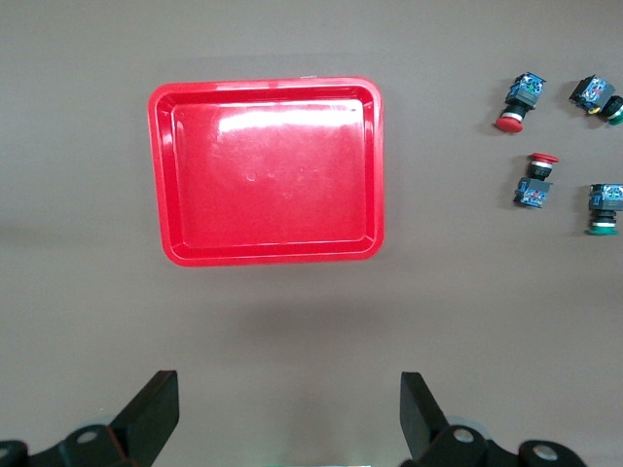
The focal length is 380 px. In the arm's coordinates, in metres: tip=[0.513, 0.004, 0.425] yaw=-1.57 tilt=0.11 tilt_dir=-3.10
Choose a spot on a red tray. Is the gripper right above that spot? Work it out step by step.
Red tray: pixel (269, 165)
Spot straight below the gripper: (306, 223)
Gap right in the image ~ -0.053 m
Gap up in the image ~ 0.088 m
Image right, in the arm's axes = (cos(yaw), sin(yaw)) = (cos(-1.57), sin(-1.57)) = (0.001, -1.000)
Image up, in the arm's axes = (-sin(yaw), cos(yaw)) = (1.000, 0.001)
Move = gap right * image right + gap up * image up = -0.053 * (0.001, -1.000) + 0.088 * (1.000, 0.001) = (0.088, 0.053) m
New position = tip + move = (0.513, 0.004) + (0.088, 0.053) = (0.601, 0.057) m
Length of the move = sqrt(0.088**2 + 0.053**2) = 0.103 m
Lined up (within 0.02 m)? 0.103 >= 0.02, so no
